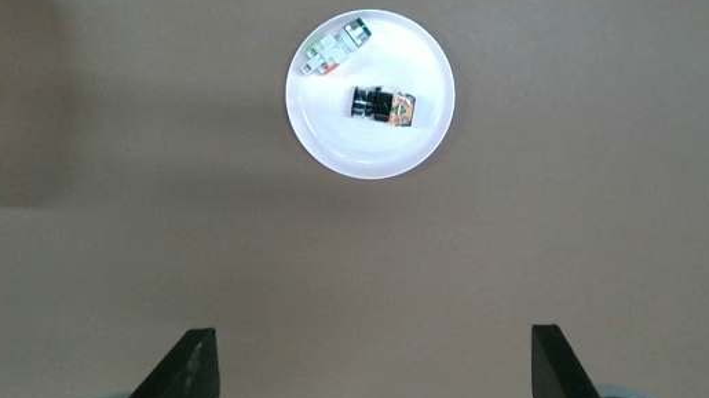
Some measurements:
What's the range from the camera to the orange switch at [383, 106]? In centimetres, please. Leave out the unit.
57.9

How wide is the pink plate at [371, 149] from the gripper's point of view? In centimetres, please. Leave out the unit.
18.5

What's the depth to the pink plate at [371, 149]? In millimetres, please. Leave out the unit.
603

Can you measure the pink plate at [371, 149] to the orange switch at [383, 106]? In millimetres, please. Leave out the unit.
54

